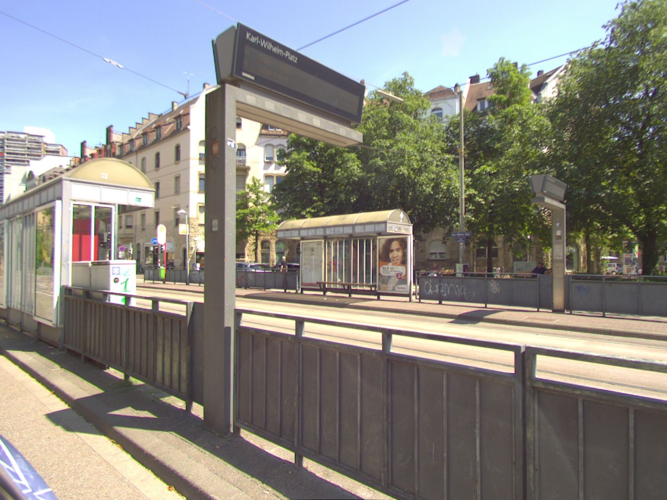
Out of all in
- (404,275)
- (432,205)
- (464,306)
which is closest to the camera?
(464,306)

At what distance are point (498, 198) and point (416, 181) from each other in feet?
15.0

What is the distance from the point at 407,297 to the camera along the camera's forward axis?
13.4 m

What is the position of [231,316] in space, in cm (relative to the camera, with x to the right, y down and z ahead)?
(-273, 174, 1124)

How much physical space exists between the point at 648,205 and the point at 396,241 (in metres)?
14.3

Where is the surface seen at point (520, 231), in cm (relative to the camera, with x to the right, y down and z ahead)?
(1219, -115, 2700)

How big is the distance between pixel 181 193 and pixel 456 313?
40.6m

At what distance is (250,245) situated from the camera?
45.5 m

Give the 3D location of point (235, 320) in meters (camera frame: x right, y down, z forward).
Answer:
(-2.47, 1.74, 10.54)

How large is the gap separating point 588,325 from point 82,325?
906 cm

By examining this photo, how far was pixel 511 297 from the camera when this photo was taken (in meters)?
11.2

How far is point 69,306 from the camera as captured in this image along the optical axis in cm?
599

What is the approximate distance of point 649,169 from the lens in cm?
1674

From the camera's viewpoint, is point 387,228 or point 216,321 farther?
point 387,228

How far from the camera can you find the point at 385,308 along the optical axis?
38.5 ft

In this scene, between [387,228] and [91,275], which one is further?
[387,228]

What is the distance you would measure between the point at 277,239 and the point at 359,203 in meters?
18.5

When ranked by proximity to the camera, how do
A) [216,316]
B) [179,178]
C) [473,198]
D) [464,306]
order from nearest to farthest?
1. [216,316]
2. [464,306]
3. [473,198]
4. [179,178]

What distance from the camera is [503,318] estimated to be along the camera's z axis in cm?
948

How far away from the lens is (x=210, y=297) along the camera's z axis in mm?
17694

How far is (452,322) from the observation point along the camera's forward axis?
991cm

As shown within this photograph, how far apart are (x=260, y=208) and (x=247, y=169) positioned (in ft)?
20.4

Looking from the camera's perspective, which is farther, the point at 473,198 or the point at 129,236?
the point at 129,236
